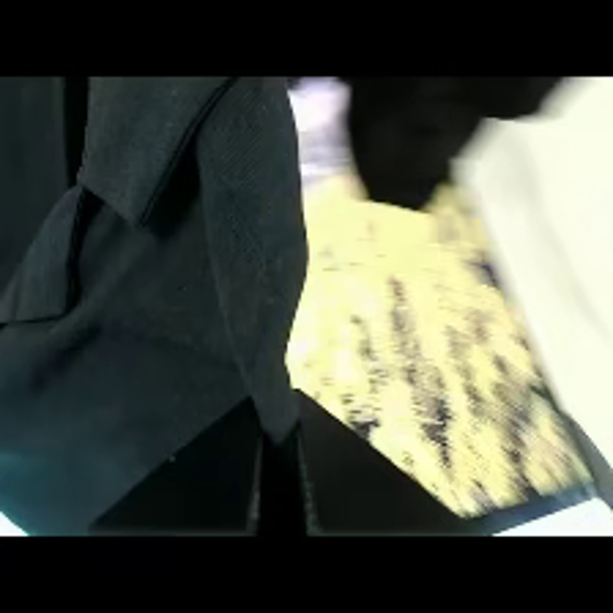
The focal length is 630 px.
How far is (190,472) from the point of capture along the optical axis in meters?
0.119

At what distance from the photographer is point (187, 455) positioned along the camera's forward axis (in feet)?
0.400

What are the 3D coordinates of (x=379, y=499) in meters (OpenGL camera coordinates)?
(0.019, -0.027, -0.107)

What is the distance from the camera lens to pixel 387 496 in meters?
0.109

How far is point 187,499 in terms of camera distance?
0.106m

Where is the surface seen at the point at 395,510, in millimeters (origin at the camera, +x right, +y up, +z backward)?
(21, -28, -104)

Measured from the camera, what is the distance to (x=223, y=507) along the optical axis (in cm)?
10.8

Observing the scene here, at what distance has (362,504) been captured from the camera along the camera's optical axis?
104 millimetres

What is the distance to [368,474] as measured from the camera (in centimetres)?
11.6

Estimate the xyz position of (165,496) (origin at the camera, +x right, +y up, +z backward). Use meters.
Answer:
(-0.017, -0.027, -0.107)

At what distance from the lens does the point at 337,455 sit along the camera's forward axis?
4.96 inches

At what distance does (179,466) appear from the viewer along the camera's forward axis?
118mm
